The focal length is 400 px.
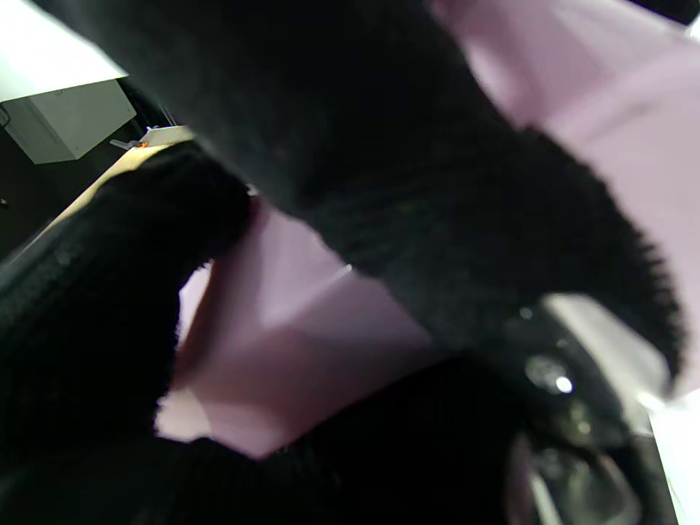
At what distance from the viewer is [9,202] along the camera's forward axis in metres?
2.30

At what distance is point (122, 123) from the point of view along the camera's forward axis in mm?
2710

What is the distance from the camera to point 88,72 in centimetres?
143.9

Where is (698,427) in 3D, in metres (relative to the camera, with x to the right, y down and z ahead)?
(0.301, 0.143, 0.316)

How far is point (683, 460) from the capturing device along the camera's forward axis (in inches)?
13.44

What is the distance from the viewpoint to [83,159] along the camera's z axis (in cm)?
254.0

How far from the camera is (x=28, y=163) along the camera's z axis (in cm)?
238.6

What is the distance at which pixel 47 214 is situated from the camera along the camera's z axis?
248.3cm

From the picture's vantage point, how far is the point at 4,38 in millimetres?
1320

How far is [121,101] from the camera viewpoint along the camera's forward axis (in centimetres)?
270.9
